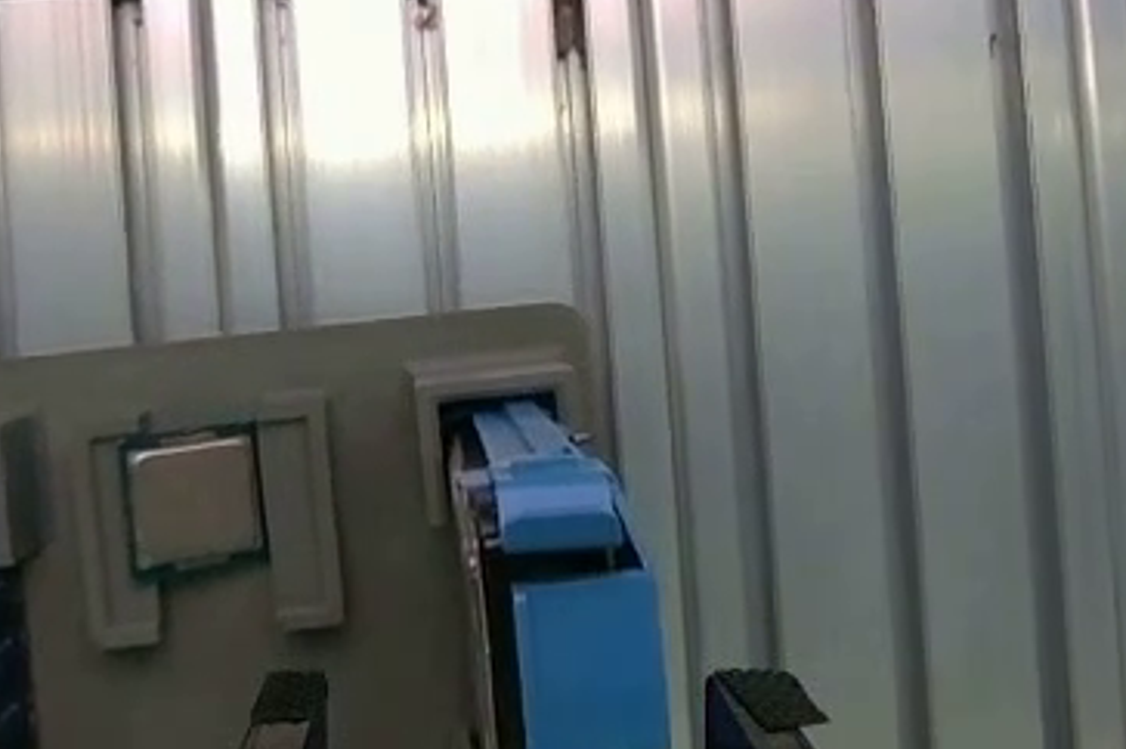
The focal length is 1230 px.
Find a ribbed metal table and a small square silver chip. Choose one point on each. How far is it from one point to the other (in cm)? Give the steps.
Ribbed metal table: pixel (945, 267), depth ≈ 33.6 cm
Small square silver chip: pixel (196, 499), depth ≈ 31.1 cm
Gap across the image ≈ 20.9 cm
Depth gap = 33.6 − 31.1 = 2.5 cm
Total distance = √(gap across the image² + depth gap²) = √(20.9² + 2.5²) = 21.0 cm
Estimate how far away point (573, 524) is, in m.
0.172
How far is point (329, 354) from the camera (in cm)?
32.2
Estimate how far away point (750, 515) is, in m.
0.334
